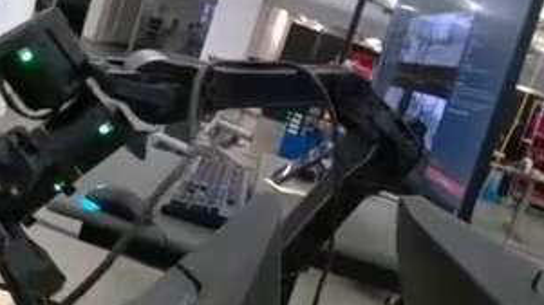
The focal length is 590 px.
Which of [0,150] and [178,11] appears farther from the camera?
[178,11]

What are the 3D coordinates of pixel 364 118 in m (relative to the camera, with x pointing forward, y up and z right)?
(0.582, 0.035, 0.092)

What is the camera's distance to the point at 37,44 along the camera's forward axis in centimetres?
45.8

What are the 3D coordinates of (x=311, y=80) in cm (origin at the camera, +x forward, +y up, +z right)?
(56.1, 7.0, 3.8)

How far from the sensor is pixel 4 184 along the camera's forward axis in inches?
18.18

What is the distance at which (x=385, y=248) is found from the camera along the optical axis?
3.525ft

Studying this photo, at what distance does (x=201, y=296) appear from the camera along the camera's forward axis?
0.068m

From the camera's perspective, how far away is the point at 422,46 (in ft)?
3.737

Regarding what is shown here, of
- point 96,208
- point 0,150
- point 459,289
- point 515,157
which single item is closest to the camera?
point 459,289

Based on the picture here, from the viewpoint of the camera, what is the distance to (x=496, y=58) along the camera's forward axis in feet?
2.721

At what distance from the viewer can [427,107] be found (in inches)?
40.74

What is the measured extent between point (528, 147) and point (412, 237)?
5343 mm

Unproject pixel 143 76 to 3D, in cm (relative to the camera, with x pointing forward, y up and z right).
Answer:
(49.2, 6.4, -10.7)

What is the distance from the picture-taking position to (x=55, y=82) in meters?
0.471

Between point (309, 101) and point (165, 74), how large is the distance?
0.145m

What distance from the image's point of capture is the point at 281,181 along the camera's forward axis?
48.39 inches

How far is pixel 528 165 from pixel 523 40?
4.616 metres

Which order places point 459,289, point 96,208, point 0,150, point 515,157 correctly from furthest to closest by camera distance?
point 515,157 → point 96,208 → point 0,150 → point 459,289

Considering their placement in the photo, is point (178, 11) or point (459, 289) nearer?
point (459, 289)

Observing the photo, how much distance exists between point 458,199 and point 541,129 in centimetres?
454.7

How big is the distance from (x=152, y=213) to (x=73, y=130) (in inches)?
21.48

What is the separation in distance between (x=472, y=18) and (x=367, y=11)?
389.6cm
